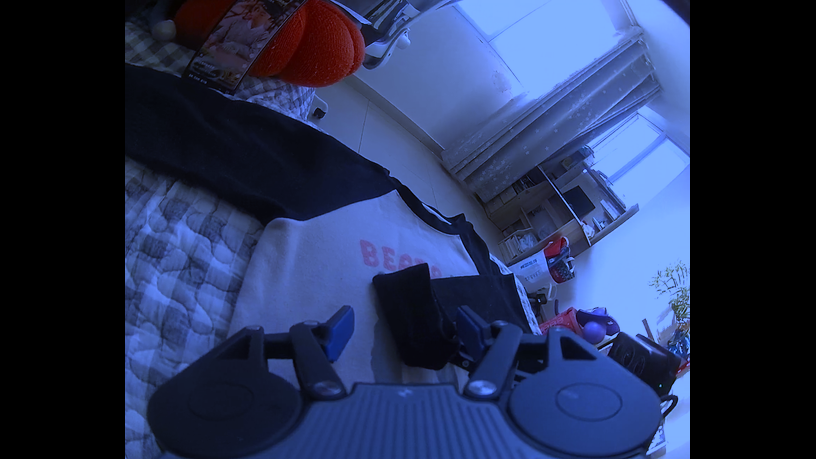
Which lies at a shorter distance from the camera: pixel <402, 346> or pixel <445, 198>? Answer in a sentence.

Looking at pixel <402, 346> and pixel <445, 198>, what sits nearer the lens is pixel <402, 346>.

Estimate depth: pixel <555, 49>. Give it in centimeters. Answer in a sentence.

The distance from the camera to pixel <555, 49> is 151.7 centimeters.

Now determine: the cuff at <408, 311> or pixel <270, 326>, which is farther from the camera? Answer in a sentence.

From the camera's viewpoint, the farther of the cuff at <408, 311> and pixel <270, 326> is the cuff at <408, 311>.

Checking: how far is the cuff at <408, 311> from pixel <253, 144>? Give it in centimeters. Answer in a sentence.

The distance of the cuff at <408, 311> from pixel <253, 144> is about 19.3 centimeters.

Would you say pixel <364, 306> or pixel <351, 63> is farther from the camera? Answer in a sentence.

Seen from the camera, of pixel <364, 306> and pixel <351, 63> the further one is pixel <351, 63>.

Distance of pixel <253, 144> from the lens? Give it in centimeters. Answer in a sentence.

From the look of it, pixel <253, 144> is 19.0 centimeters from the camera.

